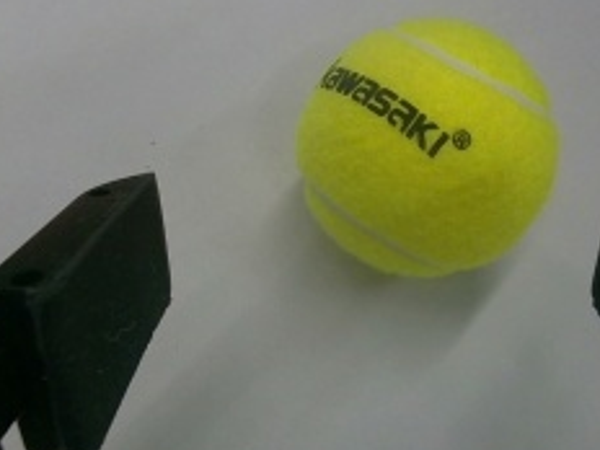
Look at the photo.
Q: I'm about to grab the yellow Kawasaki tennis ball. How wide is it? Use inches.
A: 2.3
